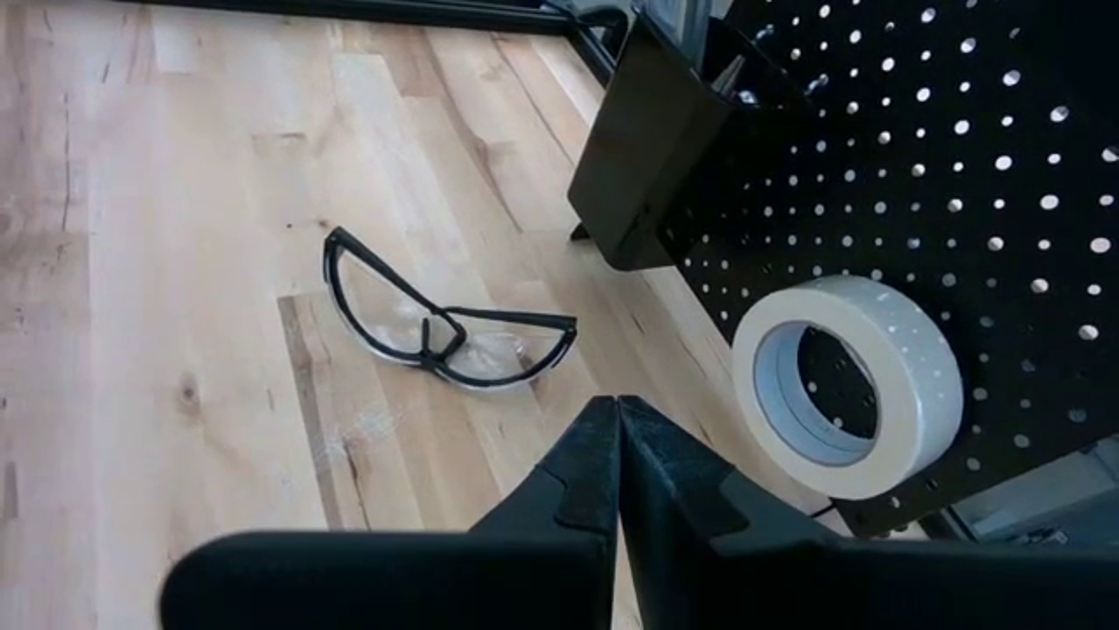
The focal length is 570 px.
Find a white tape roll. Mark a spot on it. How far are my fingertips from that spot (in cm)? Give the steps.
Where the fingertips would meet: at (618, 413), depth ≈ 10.9 cm
White tape roll: at (848, 466), depth ≈ 29.1 cm
Forward = object depth − fingertip depth = 29.1 − 10.9 = 18.2 cm
Right of the fingertips ≈ 13.7 cm
Down from the fingertips ≈ 5.9 cm
Total distance = √(forward² + right² + down²) = √(18.2² + 13.7² + 5.9²) = 23.5 cm
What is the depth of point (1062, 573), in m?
0.04
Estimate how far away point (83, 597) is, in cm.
23.0
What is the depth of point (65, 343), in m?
0.29
